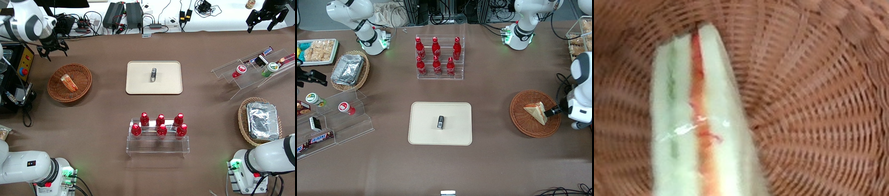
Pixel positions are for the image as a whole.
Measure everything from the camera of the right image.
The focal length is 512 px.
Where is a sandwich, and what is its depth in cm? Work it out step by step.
Location: (702, 154)
Endpoints: (651, 155), (754, 143)
Apparent size = √((754 - 651)² + (155 - 143)²) = 104 px
Real size ≈ 6.3 cm
Depth = focal length × real size / apparent size = 512 × 6.3 / 104 = 31.0 cm
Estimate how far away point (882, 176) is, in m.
0.38
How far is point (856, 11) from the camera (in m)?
0.33
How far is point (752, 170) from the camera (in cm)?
31.5
